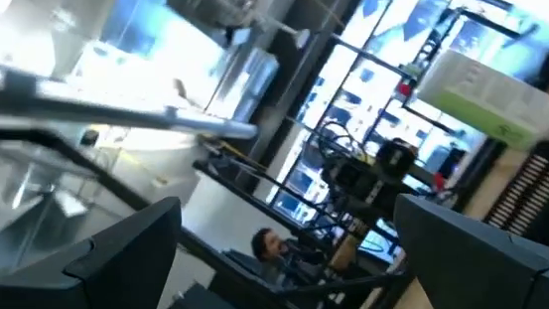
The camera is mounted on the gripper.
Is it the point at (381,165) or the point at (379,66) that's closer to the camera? the point at (381,165)
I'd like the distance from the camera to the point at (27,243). 267cm
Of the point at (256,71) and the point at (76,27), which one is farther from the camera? the point at (256,71)
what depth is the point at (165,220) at 9cm
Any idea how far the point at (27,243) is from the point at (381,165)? 320cm
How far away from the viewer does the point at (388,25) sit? 434cm
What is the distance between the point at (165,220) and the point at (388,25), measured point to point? 484cm
